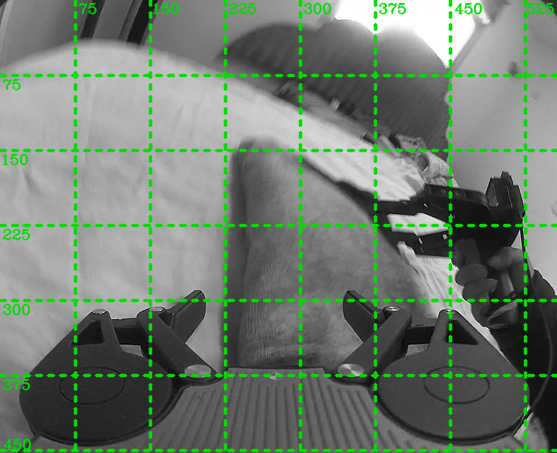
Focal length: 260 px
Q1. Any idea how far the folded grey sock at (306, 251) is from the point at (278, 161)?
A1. Roughly 5 inches.

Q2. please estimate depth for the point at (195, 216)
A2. Roughly 8 inches.

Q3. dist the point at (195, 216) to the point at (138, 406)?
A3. Roughly 7 inches.

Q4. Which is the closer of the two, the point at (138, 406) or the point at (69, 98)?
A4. The point at (138, 406).

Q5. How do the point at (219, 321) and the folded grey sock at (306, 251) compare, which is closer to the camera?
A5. The point at (219, 321).

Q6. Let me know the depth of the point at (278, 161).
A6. Roughly 11 inches.

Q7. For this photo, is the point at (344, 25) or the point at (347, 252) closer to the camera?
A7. The point at (347, 252).

